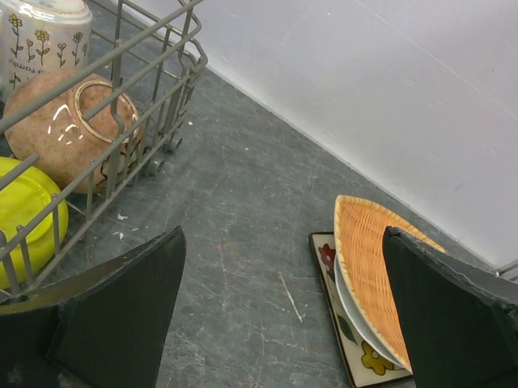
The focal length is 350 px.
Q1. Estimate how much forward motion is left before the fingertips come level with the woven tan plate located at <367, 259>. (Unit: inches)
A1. around 6.2 inches

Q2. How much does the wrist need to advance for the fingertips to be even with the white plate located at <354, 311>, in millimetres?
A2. around 73 millimetres

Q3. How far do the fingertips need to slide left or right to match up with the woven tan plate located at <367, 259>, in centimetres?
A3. right 11.3 centimetres

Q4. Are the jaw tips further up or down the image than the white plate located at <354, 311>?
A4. up

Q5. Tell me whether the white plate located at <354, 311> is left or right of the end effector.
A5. right

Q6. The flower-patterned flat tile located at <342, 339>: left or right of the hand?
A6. right

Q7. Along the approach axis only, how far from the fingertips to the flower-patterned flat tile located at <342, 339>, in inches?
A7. around 2.0 inches

